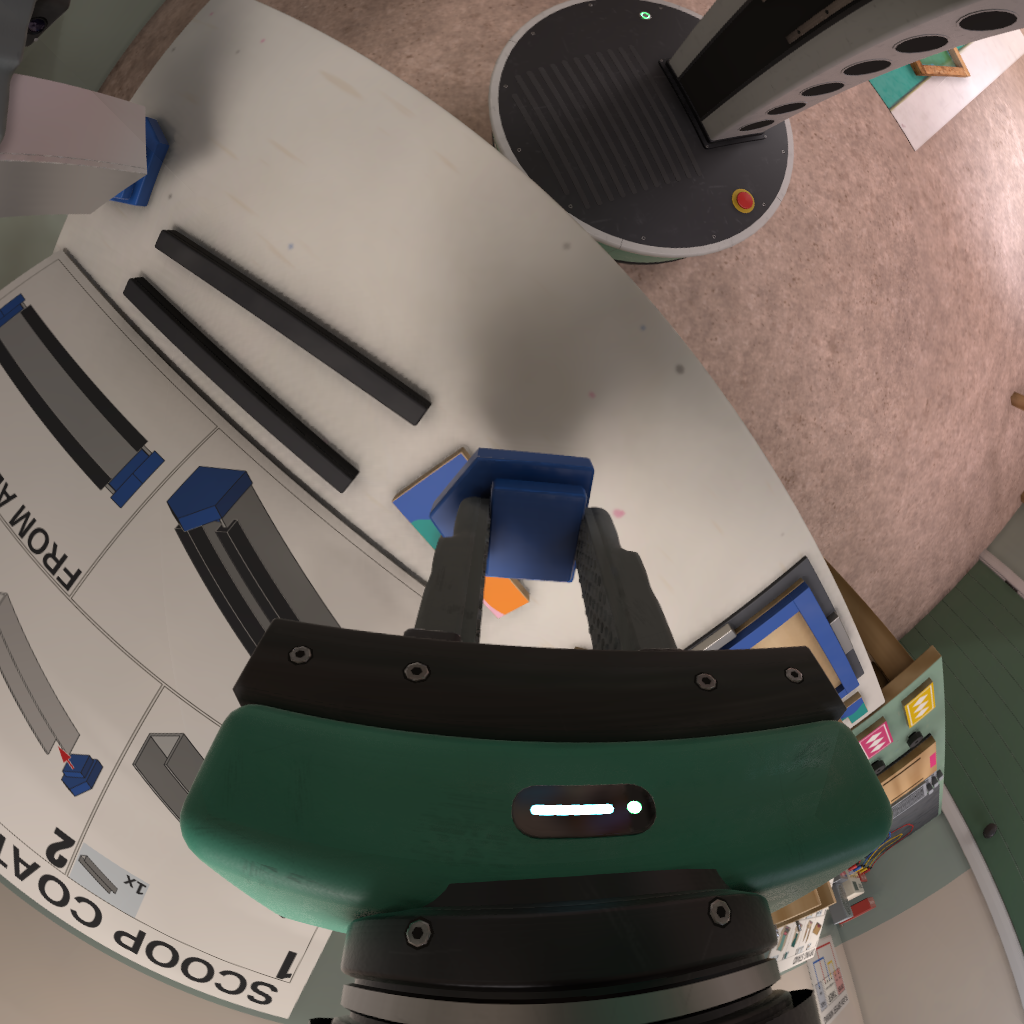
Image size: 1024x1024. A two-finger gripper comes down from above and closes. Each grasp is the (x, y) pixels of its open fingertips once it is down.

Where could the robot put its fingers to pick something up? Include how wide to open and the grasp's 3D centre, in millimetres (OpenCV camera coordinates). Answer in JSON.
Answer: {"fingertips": [[218, 395], [244, 349]], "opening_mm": 35, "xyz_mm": [-162, -80, 216]}

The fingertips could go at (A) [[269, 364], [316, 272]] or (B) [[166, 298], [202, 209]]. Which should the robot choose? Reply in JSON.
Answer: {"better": "A", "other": "off_balance"}

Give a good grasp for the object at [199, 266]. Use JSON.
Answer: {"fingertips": [[266, 339], [296, 285]]}

